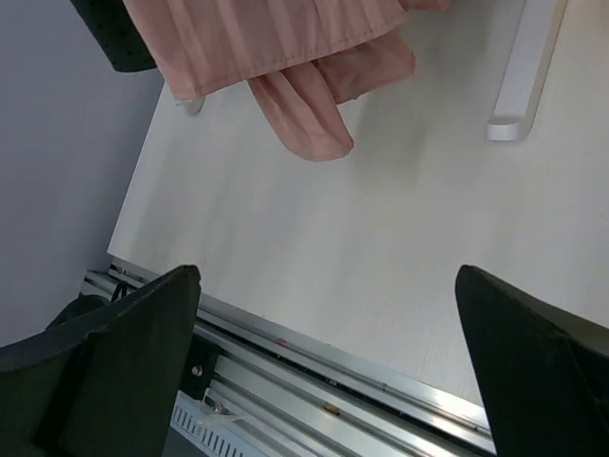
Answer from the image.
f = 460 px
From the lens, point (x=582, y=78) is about 36.7 cm away.
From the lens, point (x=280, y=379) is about 50.3 cm away.
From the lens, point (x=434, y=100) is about 45.8 cm away.
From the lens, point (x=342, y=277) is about 47.9 cm away.
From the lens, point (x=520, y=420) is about 10.0 cm away.
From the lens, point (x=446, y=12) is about 47.4 cm away.
